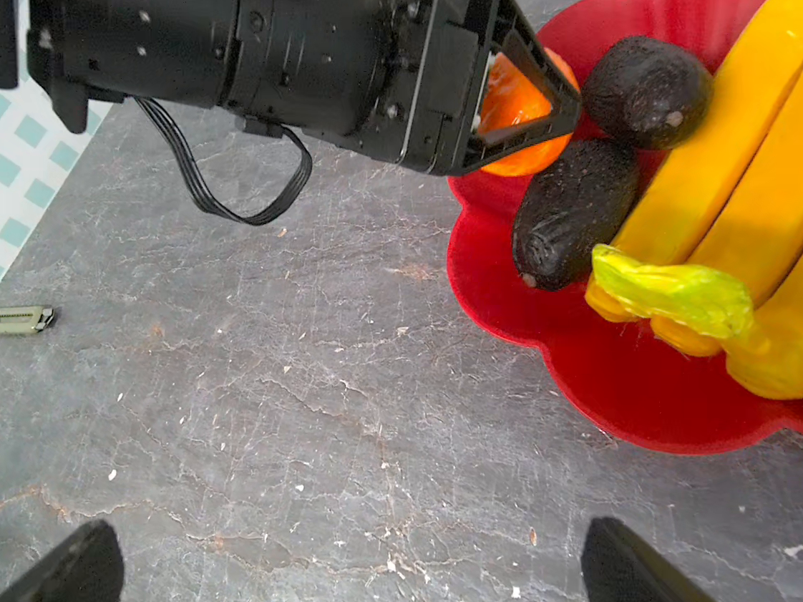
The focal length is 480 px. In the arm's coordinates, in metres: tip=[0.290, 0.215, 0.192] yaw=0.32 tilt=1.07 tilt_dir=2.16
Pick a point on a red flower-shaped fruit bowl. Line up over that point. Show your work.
Red flower-shaped fruit bowl: at (661, 399)
Where the gripper would land: (510, 572)
Offset right in the picture ~ 0.080 m
Offset up in the picture ~ 0.057 m
Picture right, in the arm's axes = (cos(yaw), sin(yaw)) = (cos(0.32), sin(0.32)) = (0.949, 0.315)
Picture up, in the arm's axes = (-sin(yaw), cos(yaw)) = (-0.315, 0.949)
Move = offset right * picture right + offset up * picture up = 0.080 * (0.949, 0.315) + 0.057 * (-0.315, 0.949) = (0.058, 0.079) m
New position = tip + move = (0.290, 0.215) + (0.058, 0.079) = (0.348, 0.294) m
Length of the move = sqrt(0.058**2 + 0.079**2) = 0.098 m
Lined up before the move (within 0.02 m)? 0.098 >= 0.02, so no
